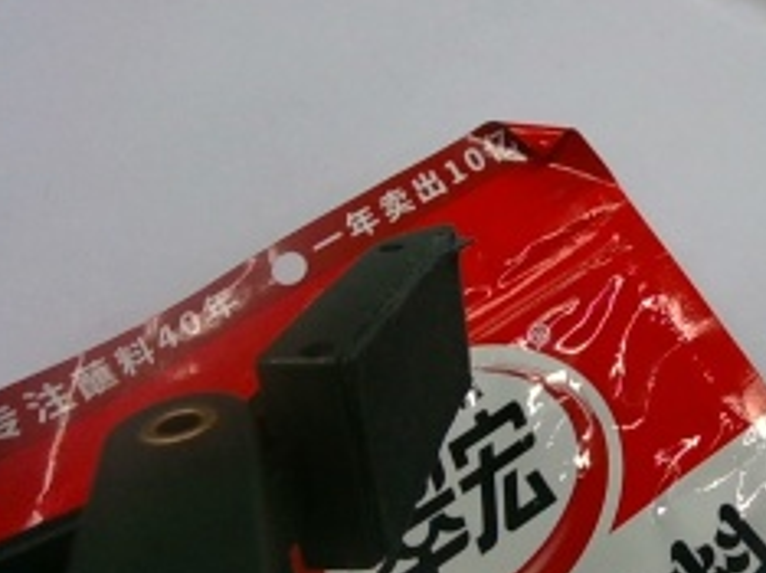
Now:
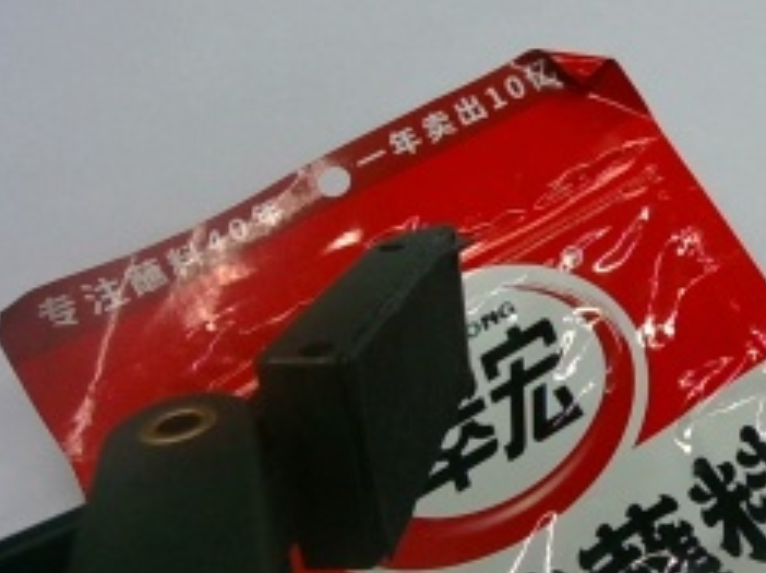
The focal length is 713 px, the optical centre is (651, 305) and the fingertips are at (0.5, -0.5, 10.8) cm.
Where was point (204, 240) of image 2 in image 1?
[155, 336]
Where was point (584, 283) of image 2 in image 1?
[553, 361]
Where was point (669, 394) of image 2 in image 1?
[645, 473]
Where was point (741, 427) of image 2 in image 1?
[719, 505]
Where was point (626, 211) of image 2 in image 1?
[593, 283]
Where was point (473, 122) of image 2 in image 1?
[432, 199]
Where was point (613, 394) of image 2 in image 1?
[587, 477]
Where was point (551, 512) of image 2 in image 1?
out of view
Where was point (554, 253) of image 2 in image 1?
[521, 332]
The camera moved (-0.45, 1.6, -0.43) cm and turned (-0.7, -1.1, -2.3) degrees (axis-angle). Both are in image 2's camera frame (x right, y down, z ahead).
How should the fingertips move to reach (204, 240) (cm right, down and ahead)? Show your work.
Same point in image 1: (155, 336)
Lens distortion: small
Without the rotation = (155, 336) rotated by (0.7, 1.1, 2.3) degrees = (175, 308)
Disparity in y = 308 - 240 = 68 px
Pixels from centre = 308 - 305 = 3 px
Depth = (focal length * move down - pixels from centre * move ahead) / disparity = (713 * 1.6 - 3 * (-0.43)) / 68 = (1140.8 - (-1.29)) / 68 = 1142.09 / 68 = 16.8 cm
Right of the camera = (x - centre x) * depth / focal length = (204 - 651) * 16.8 / 713 = -10.5 cm
Down from the camera = (y - centre y) * depth / focal length = (240 - 305) * 16.8 / 713 = -1.5 cm
Offset = (right, down, depth) - fingertips = (-10.5, -1.5, 16.8) - (0.5, -0.5, 10.8) = (-11.0, -1.0, 6.0) cm
Between the fingers? no
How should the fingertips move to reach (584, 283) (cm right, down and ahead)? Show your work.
Same point in image 1: (553, 361)
Lens distortion: small
Without the rotation = (553, 361) rotated by (0.7, 1.1, 2.3) degrees = (565, 348)
Disparity in y = 348 - 283 = 65 px
Pixels from centre = 348 - 305 = 43 px
Depth = (focal length * move down - pixels from centre * move ahead) / disparity = (713 * 1.6 - 43 * (-0.43)) / 65 = (1140.8 - (-18.49)) / 65 = 1159.29 / 65 = 17.8 cm
Right of the camera = (x - centre x) * depth / focal length = (584 - 651) * 17.8 / 713 = -1.7 cm
Down from the camera = (y - centre y) * depth / focal length = (283 - 305) * 17.8 / 713 = -0.5 cm
Offset = (right, down, depth) - fingertips = (-1.7, -0.5, 17.8) - (0.5, -0.5, 10.8) = (-2.2, 0.0, 7.0) cm
Between the fingers? no
